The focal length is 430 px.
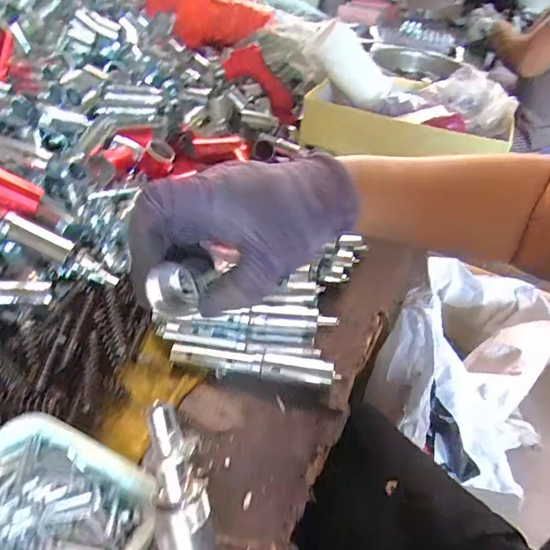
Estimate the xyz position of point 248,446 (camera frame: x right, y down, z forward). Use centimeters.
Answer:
(-2.1, 13.5, 33.4)

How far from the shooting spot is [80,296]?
405mm

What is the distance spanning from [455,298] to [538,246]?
78.1 cm

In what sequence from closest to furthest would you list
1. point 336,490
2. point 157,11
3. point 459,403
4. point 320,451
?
point 320,451 → point 336,490 → point 157,11 → point 459,403

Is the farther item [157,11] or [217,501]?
[157,11]

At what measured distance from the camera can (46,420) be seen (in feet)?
0.943

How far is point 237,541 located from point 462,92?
0.669m

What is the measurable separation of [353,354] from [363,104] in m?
0.479

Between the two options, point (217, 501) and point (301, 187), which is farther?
point (217, 501)

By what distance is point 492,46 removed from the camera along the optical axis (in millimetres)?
1492

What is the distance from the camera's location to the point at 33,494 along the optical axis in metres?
0.262

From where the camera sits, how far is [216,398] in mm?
358

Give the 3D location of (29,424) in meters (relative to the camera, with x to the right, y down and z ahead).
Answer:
(-0.166, 0.101, 0.285)

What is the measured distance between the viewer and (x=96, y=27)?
61.5cm

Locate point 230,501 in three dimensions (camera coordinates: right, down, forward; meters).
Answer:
(-0.031, 0.160, 0.299)

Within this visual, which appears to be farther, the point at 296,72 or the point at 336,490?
the point at 296,72

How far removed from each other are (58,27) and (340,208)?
52.3 cm

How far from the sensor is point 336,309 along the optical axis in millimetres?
453

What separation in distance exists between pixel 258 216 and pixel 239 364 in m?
0.181

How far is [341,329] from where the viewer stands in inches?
17.12

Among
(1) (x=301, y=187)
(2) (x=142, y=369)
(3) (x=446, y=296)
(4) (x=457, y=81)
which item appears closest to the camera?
(1) (x=301, y=187)

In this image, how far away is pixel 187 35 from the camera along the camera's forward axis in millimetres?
764

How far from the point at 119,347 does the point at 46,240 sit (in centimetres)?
13.2
